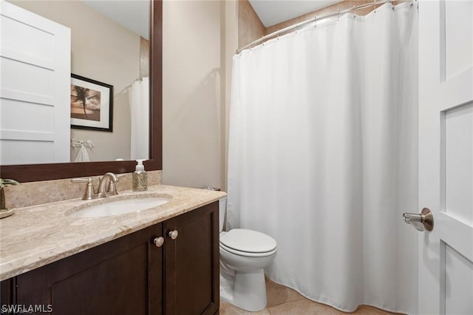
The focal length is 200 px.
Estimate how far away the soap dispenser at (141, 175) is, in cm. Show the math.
Endpoints: (140, 159), (140, 191)
Real size: about 18.2 cm
Size in pixels = 191 - 159 = 32 px
Distance from the camera = focal length * real size / size in pixels = 200 * 18.2 / 32 = 113.8 cm
